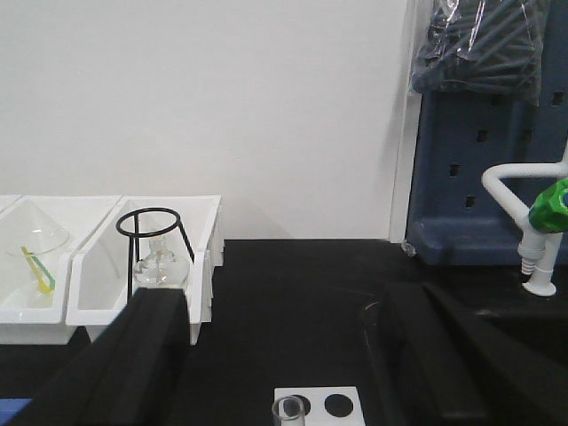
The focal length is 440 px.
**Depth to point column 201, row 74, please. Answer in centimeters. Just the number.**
67.6

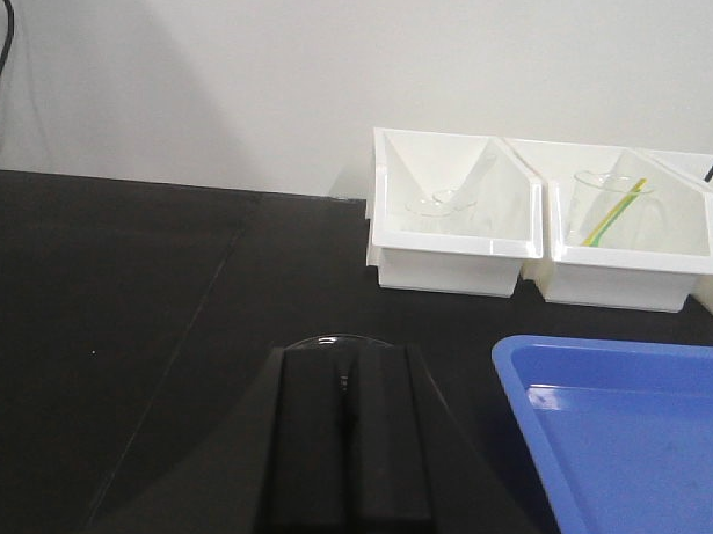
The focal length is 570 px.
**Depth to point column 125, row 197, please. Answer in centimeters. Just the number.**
71.3

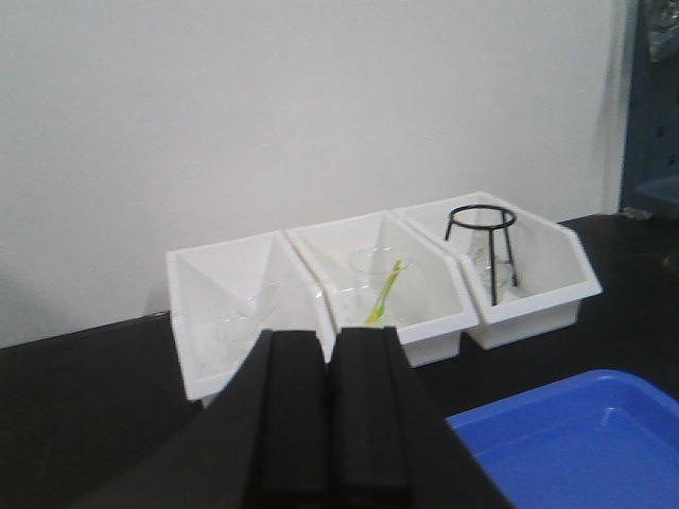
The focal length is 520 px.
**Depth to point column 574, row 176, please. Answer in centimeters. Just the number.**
90.7

